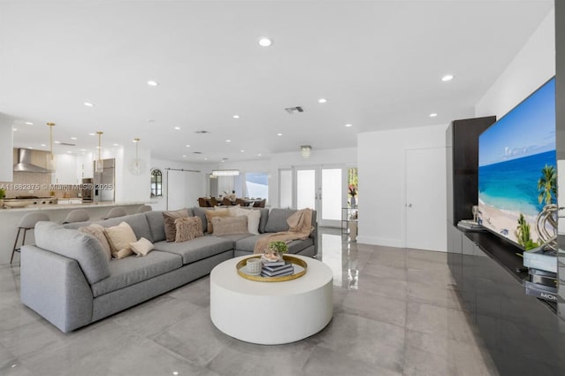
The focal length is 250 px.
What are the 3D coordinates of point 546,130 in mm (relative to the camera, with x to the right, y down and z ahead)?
(1593, -346, 1505)

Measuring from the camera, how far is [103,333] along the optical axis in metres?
2.16

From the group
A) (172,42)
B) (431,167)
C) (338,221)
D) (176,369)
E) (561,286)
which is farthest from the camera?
(338,221)

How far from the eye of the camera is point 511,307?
1.45 meters

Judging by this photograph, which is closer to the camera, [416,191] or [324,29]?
[324,29]

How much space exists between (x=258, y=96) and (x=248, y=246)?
7.33 ft

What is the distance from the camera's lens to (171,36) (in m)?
2.12

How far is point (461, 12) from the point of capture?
1853 millimetres

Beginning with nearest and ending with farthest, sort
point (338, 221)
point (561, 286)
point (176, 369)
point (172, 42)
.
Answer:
1. point (561, 286)
2. point (176, 369)
3. point (172, 42)
4. point (338, 221)

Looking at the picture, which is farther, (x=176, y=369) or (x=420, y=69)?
(x=420, y=69)

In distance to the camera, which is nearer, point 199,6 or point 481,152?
point 199,6

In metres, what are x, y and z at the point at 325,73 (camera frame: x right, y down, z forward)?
(0.49, -1.28, 2.80)

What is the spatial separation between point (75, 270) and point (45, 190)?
8.09m

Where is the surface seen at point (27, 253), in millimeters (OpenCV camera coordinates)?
(-2635, 677, 2576)

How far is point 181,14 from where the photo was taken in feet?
6.08

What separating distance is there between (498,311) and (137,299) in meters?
3.14

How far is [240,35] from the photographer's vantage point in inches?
83.0

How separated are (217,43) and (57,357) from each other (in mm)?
2799

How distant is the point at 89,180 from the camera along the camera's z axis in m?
8.42

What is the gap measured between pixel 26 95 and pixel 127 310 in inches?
129

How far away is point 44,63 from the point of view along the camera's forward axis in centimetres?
255

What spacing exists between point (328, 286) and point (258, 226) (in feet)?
8.47

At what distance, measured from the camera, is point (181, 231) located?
12.3 feet
